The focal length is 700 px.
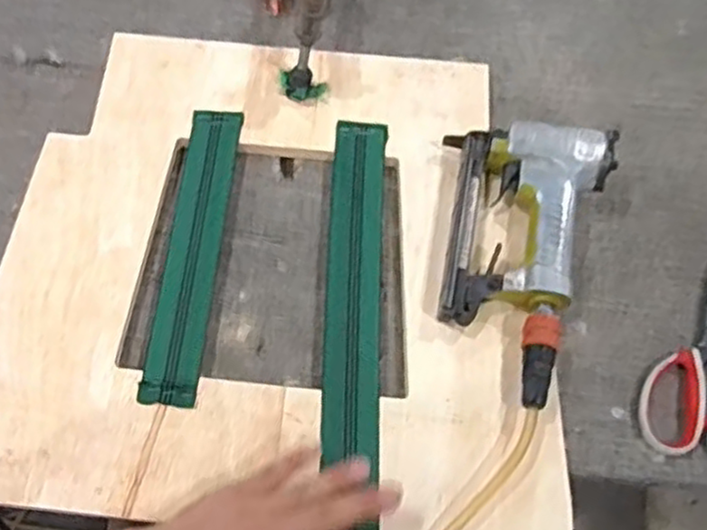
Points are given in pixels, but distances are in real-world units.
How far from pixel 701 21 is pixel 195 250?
0.575m

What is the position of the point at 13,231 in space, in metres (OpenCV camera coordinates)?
(-0.300, -0.031, 0.591)

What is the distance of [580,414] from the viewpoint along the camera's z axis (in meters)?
0.601

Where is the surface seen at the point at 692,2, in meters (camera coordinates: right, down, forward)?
(0.338, -0.261, 0.831)

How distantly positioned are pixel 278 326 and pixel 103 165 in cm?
22.5

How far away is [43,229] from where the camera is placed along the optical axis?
0.595 metres

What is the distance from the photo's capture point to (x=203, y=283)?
588 millimetres

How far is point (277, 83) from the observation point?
0.702 metres

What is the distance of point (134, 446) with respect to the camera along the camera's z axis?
515 mm

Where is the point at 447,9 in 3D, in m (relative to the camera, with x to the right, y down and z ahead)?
(0.090, -0.258, 0.795)

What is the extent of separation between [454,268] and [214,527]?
0.940ft

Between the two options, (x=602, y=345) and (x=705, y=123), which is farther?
(x=705, y=123)

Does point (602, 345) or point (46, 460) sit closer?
point (46, 460)

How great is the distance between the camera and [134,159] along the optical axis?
649mm

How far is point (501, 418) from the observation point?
0.567m

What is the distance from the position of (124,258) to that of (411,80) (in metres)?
0.327

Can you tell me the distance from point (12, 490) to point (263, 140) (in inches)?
15.09

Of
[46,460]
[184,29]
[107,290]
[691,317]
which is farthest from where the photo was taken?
[184,29]

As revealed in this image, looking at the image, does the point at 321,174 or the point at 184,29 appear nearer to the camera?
the point at 321,174

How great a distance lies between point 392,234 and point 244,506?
28.9 centimetres

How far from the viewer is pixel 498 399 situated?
57.3 cm

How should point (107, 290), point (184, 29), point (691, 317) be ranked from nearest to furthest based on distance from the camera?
point (107, 290), point (691, 317), point (184, 29)

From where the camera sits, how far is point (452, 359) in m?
0.590
